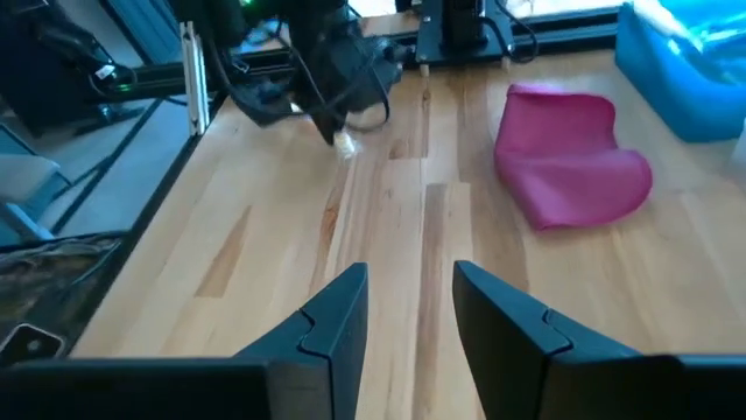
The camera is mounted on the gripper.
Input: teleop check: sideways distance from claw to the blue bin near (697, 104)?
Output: 269 millimetres right.
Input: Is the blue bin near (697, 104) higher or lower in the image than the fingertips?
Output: In the image, the blue bin near (697, 104) appears higher than the fingertips.
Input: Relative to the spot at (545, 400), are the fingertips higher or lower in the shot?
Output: In the shot, the fingertips appear higher than the spot at (545, 400).
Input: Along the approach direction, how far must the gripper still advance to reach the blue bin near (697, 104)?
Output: Estimated 248 millimetres.
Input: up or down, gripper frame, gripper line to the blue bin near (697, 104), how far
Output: Just 26 millimetres up.
